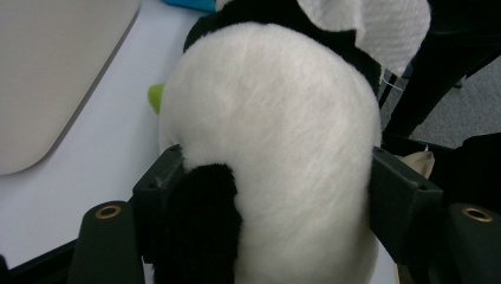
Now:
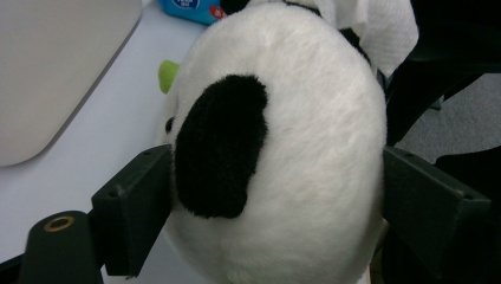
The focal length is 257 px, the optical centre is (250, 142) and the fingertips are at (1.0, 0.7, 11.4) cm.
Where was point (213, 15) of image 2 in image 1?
[214, 2]
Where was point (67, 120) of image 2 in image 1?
[69, 122]
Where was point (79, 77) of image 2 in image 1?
[78, 76]
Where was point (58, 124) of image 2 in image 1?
[59, 128]
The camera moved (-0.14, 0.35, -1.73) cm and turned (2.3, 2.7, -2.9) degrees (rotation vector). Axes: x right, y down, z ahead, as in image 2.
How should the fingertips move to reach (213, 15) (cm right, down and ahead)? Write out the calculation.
Match in image 1: (214, 2)
Lens distortion: small
Without the rotation = (214, 2) rotated by (-2.3, -2.7, 2.9) degrees = (209, 12)
Parallax in x = 209 - 213 = -4 px, too small to triangulate
Estimated depth ≈ 31.4 cm
Right of the camera = (x - centre x) · depth / focal length = (213 - 250) · 31.4 / 257 = -4.5 cm
Down from the camera = (y - centre y) · depth / focal length = (15 - 142) · 31.4 / 257 = -15.5 cm
From the fingertips = (right, down, depth) - fingertips = (-4.5, -15.5, 31.4) - (1.0, 0.7, 11.4) = (-5.5, -16.2, 20.0) cm
Between the fingers? no
